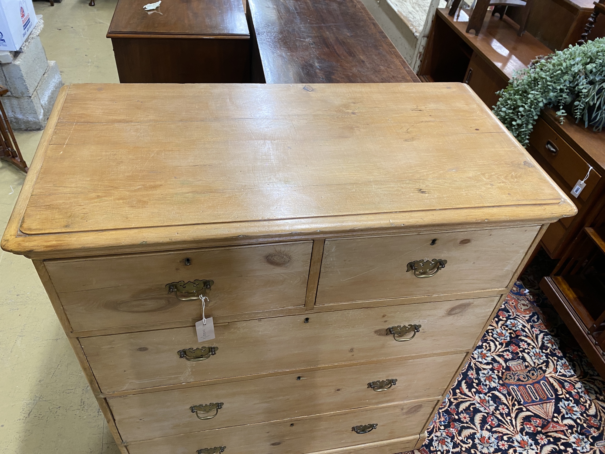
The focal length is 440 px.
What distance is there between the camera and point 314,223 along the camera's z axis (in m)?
0.78

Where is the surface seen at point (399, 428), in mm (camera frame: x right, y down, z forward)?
(322, 669, 1453)

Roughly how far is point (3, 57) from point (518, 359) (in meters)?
2.95

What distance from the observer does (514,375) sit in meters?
1.80

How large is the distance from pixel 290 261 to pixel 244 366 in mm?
363

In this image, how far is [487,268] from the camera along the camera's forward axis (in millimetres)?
973

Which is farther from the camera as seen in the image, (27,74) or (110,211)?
(27,74)

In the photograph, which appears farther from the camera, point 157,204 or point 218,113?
point 218,113

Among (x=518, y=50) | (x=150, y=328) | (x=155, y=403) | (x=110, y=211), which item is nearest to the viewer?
(x=110, y=211)

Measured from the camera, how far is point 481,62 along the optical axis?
7.55ft

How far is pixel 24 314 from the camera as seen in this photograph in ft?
5.86

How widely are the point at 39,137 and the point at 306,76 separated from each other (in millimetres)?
1903

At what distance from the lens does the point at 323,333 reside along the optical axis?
1029 mm

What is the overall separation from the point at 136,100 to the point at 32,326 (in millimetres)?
1232

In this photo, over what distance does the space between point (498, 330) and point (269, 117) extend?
1.51 m

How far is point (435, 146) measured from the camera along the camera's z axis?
99 centimetres

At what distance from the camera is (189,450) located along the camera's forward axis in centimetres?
128

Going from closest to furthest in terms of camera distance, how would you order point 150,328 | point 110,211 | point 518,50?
point 110,211 → point 150,328 → point 518,50

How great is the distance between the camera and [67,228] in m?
0.71

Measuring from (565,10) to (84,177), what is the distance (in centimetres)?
229

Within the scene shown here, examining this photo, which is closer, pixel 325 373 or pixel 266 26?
pixel 325 373

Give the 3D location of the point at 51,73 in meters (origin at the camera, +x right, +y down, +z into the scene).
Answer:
(-1.64, -1.00, 2.85)

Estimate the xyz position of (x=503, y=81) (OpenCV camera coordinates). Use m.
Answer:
(0.98, -0.71, 2.12)
